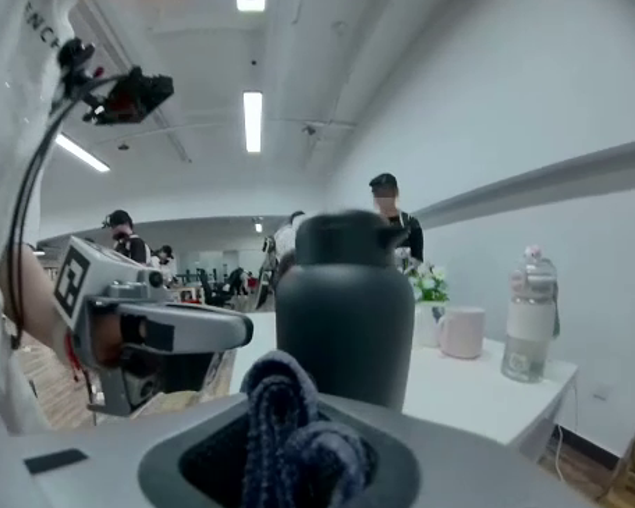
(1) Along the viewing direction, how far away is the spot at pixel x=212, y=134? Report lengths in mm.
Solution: 3178mm
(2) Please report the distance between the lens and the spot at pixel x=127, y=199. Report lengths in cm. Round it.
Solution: 324cm
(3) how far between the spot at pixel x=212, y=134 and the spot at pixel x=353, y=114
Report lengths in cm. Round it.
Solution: 230cm
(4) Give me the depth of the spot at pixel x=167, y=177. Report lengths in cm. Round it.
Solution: 351cm
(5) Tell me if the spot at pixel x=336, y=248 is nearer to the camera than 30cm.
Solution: Yep
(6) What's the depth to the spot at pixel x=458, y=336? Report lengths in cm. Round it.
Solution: 36cm
